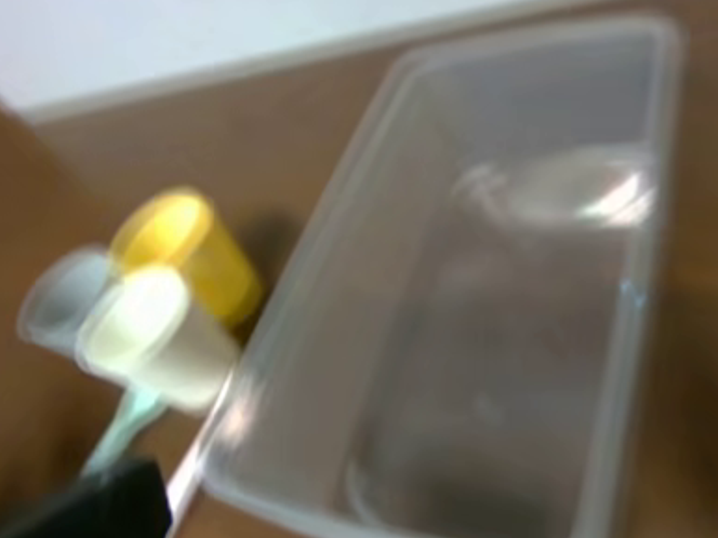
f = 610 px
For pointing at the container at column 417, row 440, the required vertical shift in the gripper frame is down.
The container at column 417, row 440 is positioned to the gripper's left.
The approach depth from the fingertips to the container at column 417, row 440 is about 215 millimeters.
